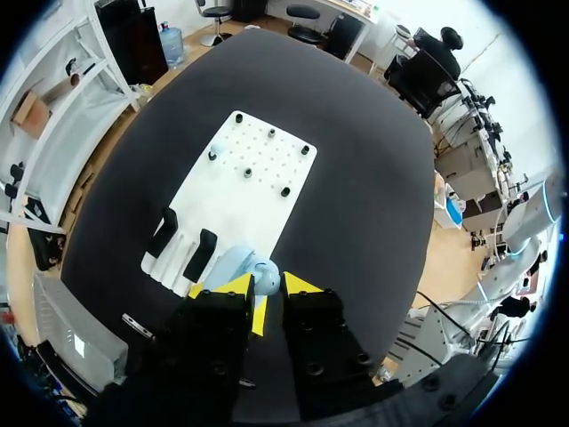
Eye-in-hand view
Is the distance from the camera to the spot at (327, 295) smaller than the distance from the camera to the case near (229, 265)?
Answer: Yep
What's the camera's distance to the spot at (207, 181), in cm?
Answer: 25.7 cm
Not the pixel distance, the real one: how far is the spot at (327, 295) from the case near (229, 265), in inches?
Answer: 2.3 in
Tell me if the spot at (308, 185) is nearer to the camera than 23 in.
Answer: Yep
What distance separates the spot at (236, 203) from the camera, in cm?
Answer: 25.7 cm
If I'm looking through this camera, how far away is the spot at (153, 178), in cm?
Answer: 24.8 cm
